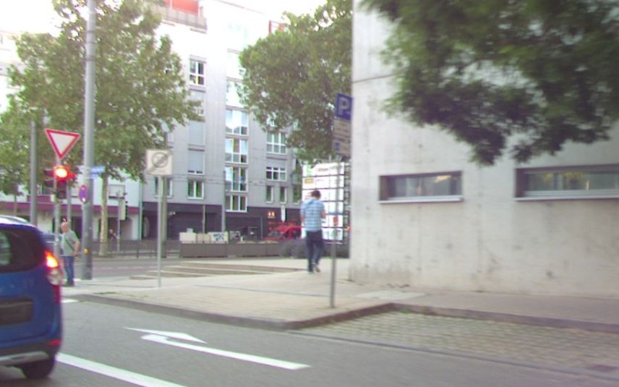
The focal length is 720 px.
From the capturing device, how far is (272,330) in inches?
432

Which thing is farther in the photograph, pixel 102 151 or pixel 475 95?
pixel 102 151

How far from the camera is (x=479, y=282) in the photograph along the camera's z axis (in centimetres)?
1273

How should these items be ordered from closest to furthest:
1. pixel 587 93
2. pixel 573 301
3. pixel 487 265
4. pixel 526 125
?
pixel 587 93 < pixel 526 125 < pixel 573 301 < pixel 487 265

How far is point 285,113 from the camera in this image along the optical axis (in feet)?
171

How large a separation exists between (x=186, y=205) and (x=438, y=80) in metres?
63.3

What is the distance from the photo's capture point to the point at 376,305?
12.0 metres

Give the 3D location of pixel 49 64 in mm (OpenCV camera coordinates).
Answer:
(-11863, -5836, 36447)

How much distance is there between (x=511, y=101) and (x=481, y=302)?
11.6 ft

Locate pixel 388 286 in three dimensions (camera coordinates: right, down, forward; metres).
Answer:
(1.60, 1.79, 14.31)

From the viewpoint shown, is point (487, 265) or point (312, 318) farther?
point (487, 265)

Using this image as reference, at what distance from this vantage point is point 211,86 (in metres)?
73.8

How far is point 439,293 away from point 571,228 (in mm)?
2840

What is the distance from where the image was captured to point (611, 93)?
7905mm

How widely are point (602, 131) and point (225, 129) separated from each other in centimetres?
6619

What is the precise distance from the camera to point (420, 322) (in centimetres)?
1095

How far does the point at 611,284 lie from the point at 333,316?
4.53m

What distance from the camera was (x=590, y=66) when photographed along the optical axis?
8.79 m

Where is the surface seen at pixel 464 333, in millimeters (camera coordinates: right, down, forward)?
(2127, 1864, 9611)

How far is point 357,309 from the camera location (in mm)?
11798

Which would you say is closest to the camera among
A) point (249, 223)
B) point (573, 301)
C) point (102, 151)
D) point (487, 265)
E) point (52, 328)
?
point (52, 328)

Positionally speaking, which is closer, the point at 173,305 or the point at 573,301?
the point at 573,301

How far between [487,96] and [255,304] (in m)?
5.89
